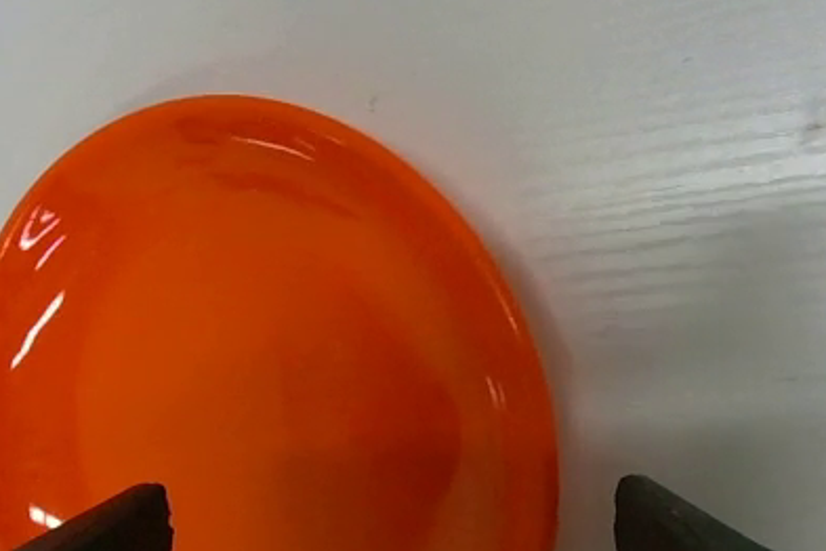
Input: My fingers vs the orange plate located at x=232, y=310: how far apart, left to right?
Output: 3.6 cm to the left
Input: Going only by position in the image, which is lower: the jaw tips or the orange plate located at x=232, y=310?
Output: the jaw tips
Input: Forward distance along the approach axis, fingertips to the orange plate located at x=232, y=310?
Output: 5.2 cm
